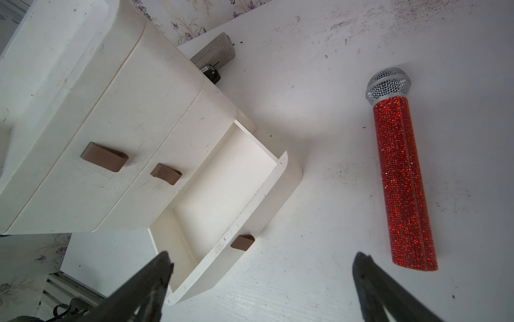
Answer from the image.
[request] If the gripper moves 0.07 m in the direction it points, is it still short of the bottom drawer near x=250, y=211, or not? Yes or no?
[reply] yes
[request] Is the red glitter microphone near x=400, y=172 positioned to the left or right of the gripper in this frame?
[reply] right
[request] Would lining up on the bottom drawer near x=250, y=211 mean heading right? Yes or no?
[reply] no
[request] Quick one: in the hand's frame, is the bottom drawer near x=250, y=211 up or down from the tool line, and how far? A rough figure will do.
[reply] 0.08 m down
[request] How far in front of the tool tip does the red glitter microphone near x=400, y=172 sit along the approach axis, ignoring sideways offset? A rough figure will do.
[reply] ~0.12 m
